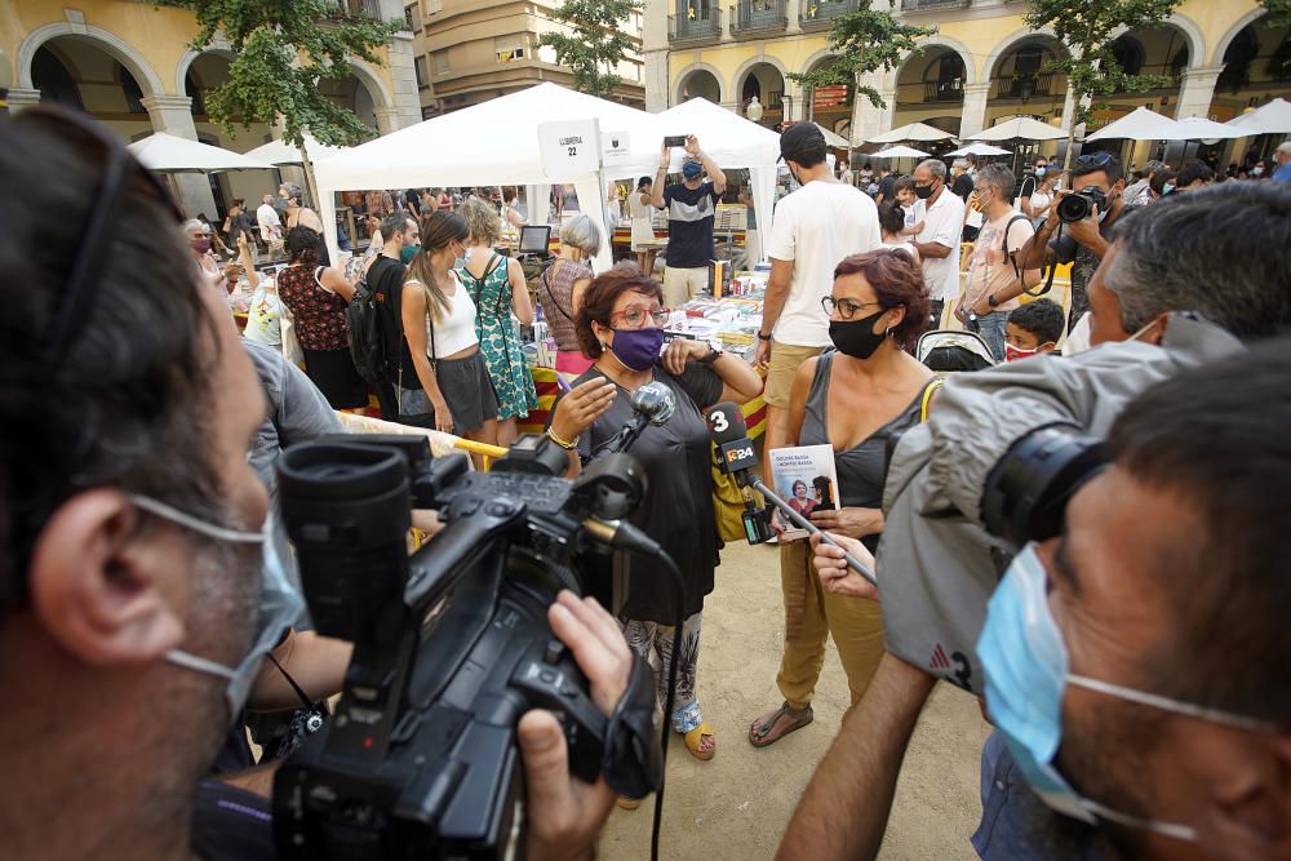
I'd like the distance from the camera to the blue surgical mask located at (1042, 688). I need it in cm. 40.0 centimetres
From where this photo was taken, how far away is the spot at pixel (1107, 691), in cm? 36.8 centimetres
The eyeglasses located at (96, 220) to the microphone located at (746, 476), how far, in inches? 27.3 inches
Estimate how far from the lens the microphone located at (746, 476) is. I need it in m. 0.889 metres
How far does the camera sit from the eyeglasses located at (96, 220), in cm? 30.8 centimetres
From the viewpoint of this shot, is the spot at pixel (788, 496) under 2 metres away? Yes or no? yes
